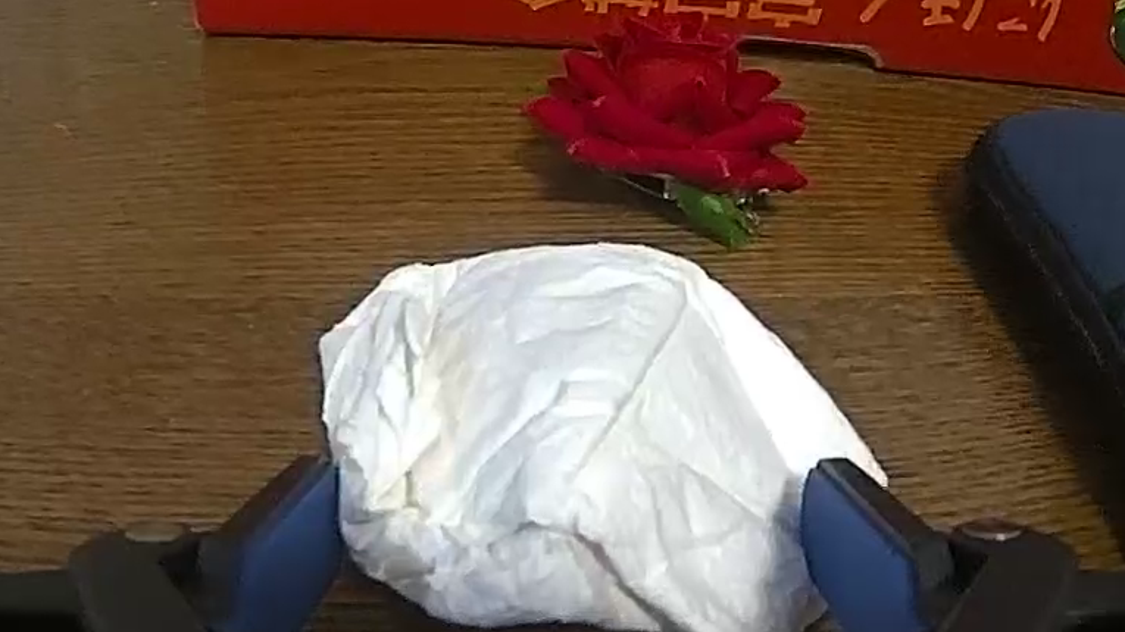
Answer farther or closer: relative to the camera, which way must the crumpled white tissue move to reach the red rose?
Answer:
farther
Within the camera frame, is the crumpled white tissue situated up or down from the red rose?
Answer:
down
